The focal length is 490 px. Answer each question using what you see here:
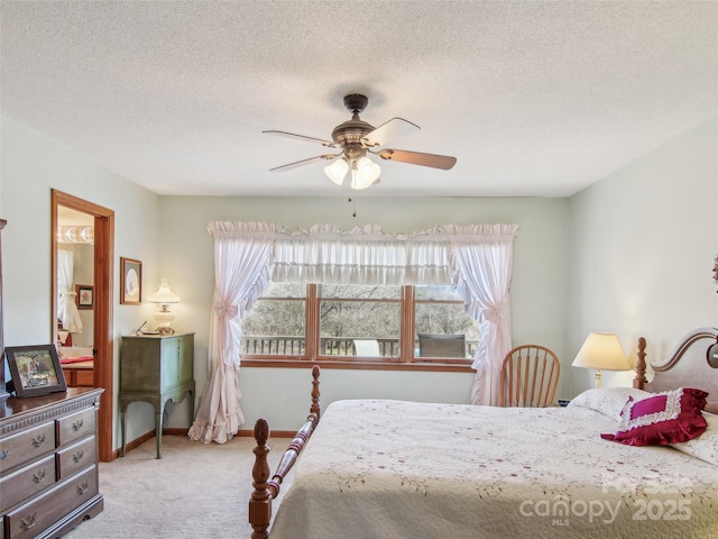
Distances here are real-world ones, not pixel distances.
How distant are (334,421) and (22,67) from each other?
8.18 feet

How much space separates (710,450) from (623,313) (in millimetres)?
1691

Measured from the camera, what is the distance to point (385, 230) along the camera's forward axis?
5145 millimetres

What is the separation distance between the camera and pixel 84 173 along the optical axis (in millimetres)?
3809

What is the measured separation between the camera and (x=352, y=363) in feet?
16.6

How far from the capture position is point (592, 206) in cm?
446

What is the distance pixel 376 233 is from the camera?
5.10m

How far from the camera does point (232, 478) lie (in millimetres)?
3891

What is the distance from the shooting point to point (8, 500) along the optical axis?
249 centimetres

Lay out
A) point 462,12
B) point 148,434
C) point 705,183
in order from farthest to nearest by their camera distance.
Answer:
point 148,434 > point 705,183 > point 462,12

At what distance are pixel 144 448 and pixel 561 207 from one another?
475cm

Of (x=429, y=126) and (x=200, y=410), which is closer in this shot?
(x=429, y=126)

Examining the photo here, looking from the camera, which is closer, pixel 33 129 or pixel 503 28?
pixel 503 28

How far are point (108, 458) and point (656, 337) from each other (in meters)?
4.45

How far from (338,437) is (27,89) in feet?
8.14

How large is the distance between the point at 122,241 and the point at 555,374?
4.32 m

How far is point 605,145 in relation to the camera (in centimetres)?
336

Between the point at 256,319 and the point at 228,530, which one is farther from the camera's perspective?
the point at 256,319

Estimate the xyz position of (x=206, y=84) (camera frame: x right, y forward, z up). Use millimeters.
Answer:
(-767, 2469, 931)

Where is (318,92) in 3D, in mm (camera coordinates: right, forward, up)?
(-212, 2537, 916)

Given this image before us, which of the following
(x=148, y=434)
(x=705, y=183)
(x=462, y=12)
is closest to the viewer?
(x=462, y=12)

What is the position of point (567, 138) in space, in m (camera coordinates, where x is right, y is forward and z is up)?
(1.37, 3.23, 0.86)

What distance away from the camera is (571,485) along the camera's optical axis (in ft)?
6.81
